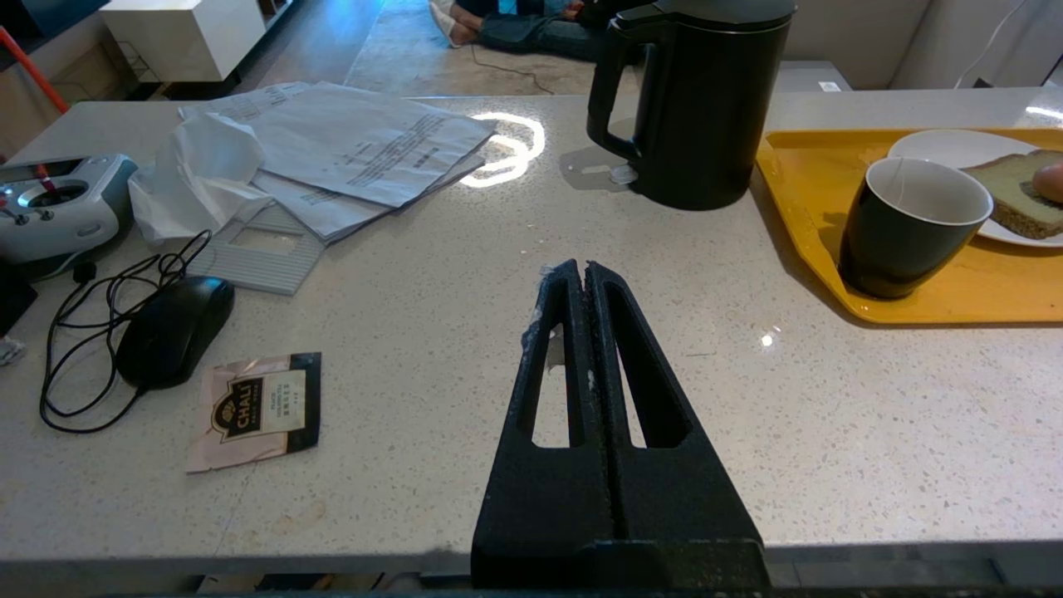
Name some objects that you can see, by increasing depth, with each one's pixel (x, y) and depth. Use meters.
black cup: [908, 218], 0.403 m
tea bag packet: [249, 411], 0.407 m
black computer mouse: [162, 345], 0.428 m
black electric kettle: [712, 66], 0.465 m
white game controller: [55, 213], 0.485 m
bread slice: [1018, 208], 0.515 m
white paper sheet: [333, 216], 0.545 m
crumpled white tissue: [198, 180], 0.567 m
yellow tray: [813, 178], 0.599 m
white plate: [950, 148], 0.604 m
white paper sheet: [361, 144], 0.651 m
white paper sheet: [242, 107], 0.716 m

